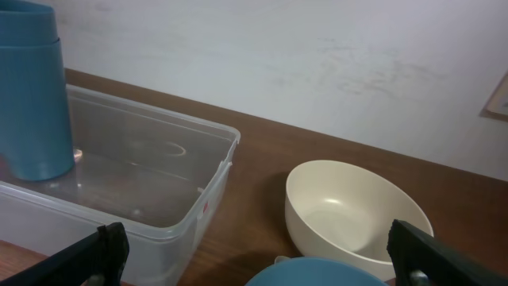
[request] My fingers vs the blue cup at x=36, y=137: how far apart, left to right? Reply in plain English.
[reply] Looks like 9.9 inches left.
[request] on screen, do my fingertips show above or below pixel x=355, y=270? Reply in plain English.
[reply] In the camera image, the fingertips are above pixel x=355, y=270.
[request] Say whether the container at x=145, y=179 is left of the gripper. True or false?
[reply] true
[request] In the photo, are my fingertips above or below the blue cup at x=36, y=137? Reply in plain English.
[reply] The fingertips appear below the blue cup at x=36, y=137 in the photo.
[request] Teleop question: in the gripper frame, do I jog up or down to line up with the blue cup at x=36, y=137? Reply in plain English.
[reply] In the gripper's own frame, the vertical direction toward the blue cup at x=36, y=137 is down.
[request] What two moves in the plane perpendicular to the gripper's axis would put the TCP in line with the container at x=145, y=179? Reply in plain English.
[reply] It's 6.0 inches left and 5.2 inches down in the gripper's frame.
